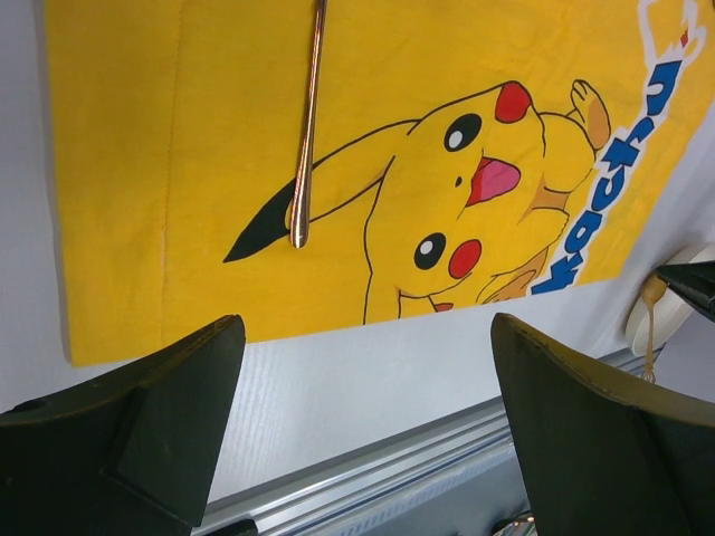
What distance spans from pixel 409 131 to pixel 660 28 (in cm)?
24.3

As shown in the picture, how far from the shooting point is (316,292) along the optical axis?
27.9 cm

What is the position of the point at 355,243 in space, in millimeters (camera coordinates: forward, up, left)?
(276, 16, 5)

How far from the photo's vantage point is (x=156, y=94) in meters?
0.176

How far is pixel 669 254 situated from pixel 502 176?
0.434 m

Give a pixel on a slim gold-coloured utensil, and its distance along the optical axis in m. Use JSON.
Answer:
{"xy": [307, 123], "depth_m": 0.217}

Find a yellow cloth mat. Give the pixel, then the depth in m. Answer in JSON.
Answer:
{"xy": [111, 169], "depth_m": 0.181}

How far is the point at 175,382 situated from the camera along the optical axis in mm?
98

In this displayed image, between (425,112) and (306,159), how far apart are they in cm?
7.8

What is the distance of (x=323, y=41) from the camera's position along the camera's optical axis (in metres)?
0.202

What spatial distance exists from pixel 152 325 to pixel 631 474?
0.221 meters

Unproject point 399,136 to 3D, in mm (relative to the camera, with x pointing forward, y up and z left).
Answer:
(253, 77, -21)

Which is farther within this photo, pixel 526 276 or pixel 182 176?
pixel 526 276

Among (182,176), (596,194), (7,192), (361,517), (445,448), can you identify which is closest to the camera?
(7,192)

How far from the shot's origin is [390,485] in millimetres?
484

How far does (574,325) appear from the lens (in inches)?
21.46

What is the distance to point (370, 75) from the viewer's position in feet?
0.732

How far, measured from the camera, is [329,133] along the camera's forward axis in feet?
0.746

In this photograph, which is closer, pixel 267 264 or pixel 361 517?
pixel 267 264
